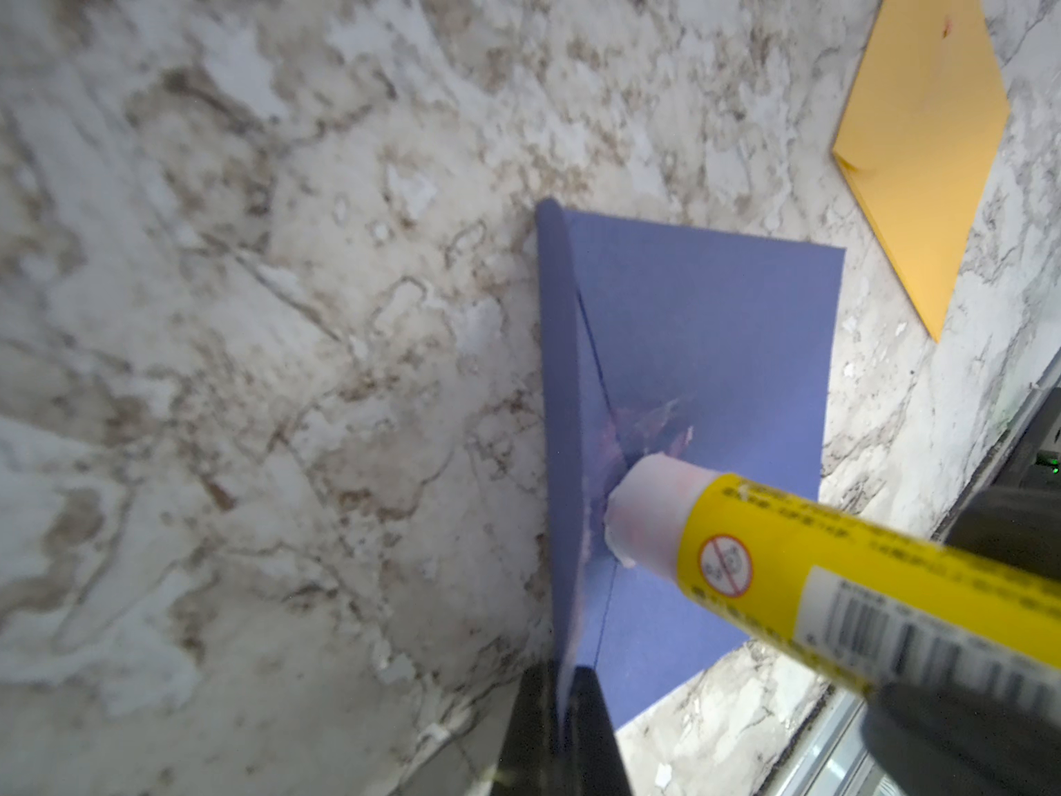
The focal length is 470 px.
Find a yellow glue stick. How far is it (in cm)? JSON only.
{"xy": [881, 606], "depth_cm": 5.8}
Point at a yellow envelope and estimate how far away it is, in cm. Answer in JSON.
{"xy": [927, 105], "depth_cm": 16.0}
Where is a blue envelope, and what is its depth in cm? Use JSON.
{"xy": [688, 320], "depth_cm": 10.3}
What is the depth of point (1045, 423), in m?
0.289
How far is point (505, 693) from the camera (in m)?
0.092
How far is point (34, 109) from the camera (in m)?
0.049
